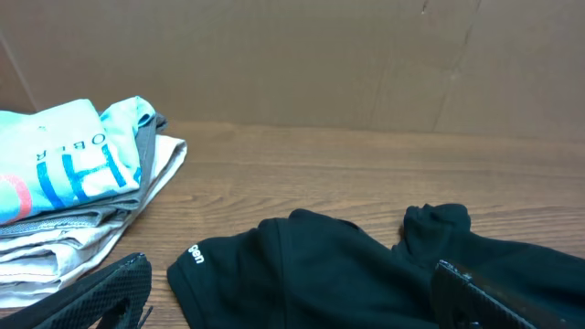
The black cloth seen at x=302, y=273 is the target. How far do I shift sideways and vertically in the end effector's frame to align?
right: 7 mm and down: 91 mm

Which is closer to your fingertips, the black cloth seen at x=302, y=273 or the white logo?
black cloth

